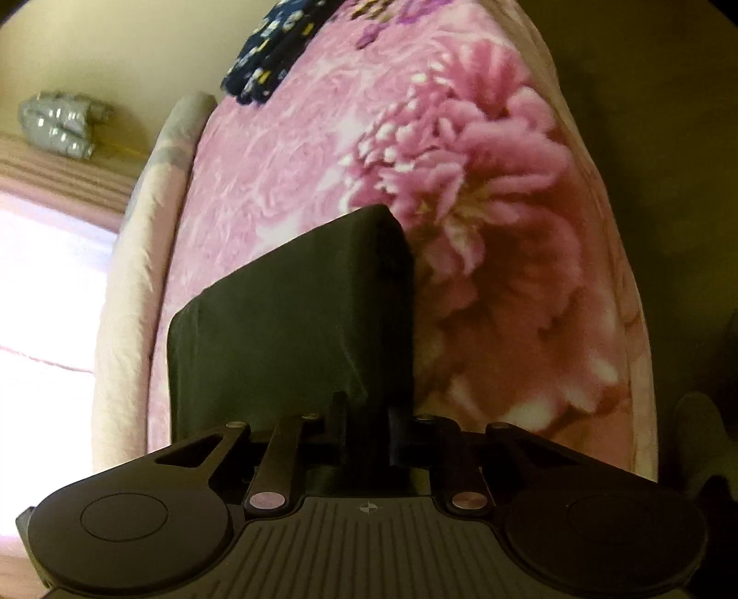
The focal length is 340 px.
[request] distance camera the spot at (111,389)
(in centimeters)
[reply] 60
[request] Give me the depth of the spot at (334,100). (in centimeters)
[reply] 33
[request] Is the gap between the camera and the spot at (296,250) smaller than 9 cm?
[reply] No
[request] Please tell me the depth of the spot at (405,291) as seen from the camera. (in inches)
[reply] 7
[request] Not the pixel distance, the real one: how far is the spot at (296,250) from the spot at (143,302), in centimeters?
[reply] 63
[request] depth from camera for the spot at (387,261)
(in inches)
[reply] 7
